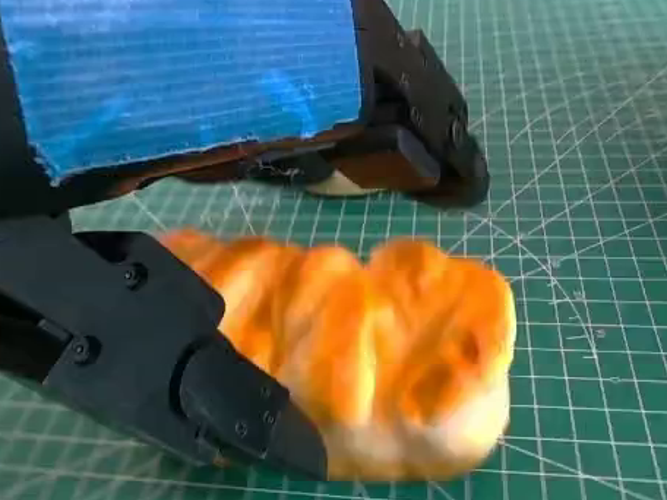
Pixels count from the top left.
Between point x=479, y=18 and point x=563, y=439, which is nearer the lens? point x=563, y=439
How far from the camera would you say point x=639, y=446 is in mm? approx. 147 millimetres
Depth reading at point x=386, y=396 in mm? approx. 132 millimetres
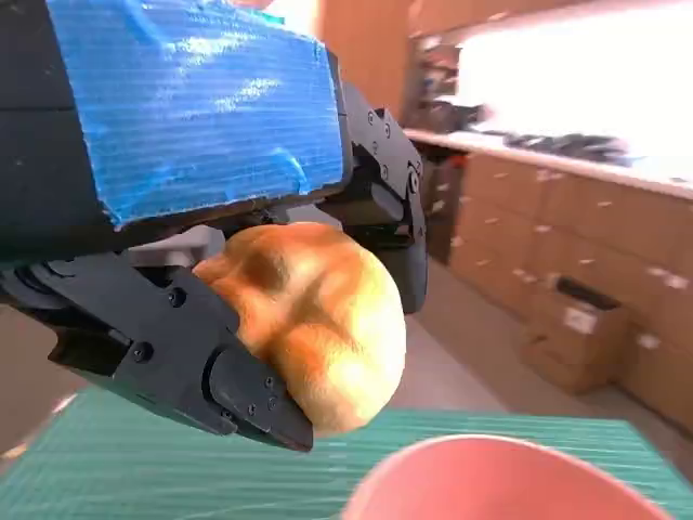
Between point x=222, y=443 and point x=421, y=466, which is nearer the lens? point x=421, y=466
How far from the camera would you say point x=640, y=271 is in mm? approx. 1542 millimetres
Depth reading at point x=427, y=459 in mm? approx. 263 millimetres
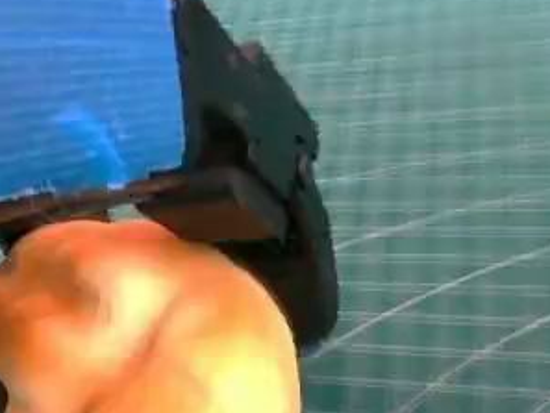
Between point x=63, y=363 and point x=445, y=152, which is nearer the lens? point x=63, y=363
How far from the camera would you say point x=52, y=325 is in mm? approx. 123 millimetres
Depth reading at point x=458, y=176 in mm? approx. 217 millimetres
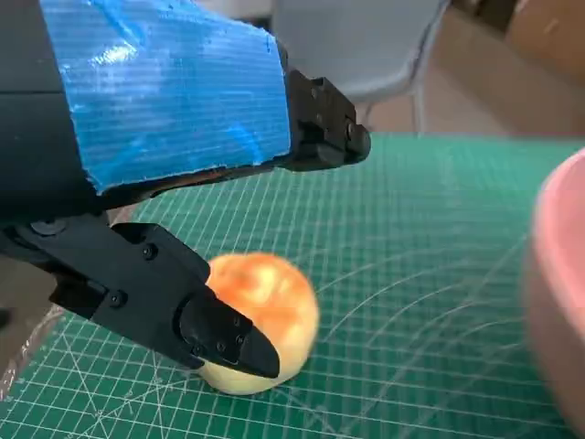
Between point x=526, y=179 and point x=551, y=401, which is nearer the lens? point x=551, y=401
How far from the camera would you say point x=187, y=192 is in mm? approx. 301 millimetres
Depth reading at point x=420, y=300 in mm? approx. 216 millimetres
